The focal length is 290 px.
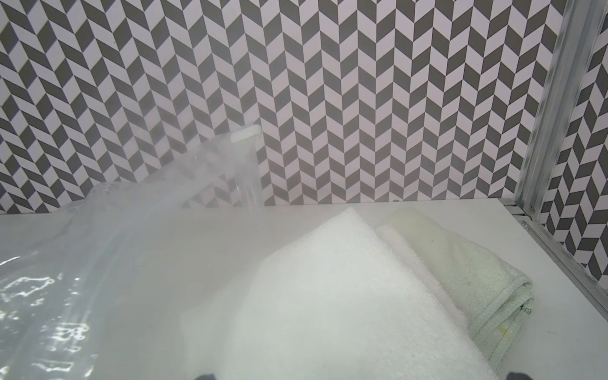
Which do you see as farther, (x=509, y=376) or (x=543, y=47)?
(x=543, y=47)

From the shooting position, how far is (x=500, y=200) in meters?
0.457

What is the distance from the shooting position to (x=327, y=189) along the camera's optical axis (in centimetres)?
47.4

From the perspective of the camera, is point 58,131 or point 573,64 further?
point 58,131

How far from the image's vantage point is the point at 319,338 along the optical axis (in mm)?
181

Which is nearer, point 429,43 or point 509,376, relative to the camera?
point 509,376

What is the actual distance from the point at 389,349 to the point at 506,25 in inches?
16.25

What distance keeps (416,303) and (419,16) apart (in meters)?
0.344

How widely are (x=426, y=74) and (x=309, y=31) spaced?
0.168 m

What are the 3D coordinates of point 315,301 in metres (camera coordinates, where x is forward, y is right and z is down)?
(0.198, 0.009, 0.074)

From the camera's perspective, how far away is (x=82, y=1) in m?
0.398

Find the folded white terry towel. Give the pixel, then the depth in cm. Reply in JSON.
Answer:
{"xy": [357, 331], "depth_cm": 17.4}

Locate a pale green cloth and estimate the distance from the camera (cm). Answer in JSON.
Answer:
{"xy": [469, 273], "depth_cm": 27.7}

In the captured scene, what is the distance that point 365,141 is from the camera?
1.452 ft

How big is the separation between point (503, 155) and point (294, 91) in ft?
1.100

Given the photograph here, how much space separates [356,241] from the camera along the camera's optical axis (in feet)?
0.705

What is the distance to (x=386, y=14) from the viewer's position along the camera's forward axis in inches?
14.67

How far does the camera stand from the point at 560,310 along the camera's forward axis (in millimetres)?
260

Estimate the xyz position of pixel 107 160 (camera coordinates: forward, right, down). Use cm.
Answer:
(48.9, -31.3, -4.2)
